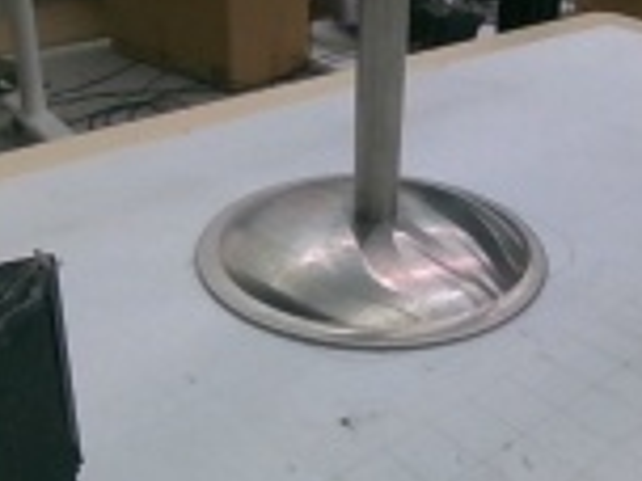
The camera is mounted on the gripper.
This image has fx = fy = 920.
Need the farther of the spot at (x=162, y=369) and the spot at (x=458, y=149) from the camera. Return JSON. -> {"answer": "spot at (x=458, y=149)"}
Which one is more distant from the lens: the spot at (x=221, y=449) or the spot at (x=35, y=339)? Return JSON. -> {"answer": "spot at (x=221, y=449)"}
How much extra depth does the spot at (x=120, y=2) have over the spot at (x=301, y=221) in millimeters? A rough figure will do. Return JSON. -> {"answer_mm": 2163}
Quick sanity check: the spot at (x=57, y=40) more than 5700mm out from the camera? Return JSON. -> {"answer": false}
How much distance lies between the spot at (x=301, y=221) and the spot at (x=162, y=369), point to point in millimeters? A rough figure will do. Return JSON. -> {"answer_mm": 109}
